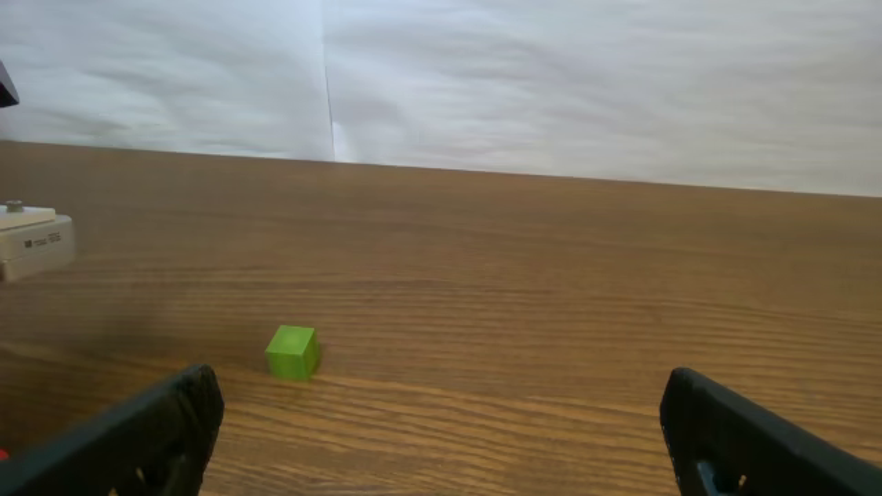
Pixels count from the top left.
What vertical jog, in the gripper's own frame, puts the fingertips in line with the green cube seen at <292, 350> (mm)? down 131 mm
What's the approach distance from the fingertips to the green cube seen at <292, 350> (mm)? 164 mm
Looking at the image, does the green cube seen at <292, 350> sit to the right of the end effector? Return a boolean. false
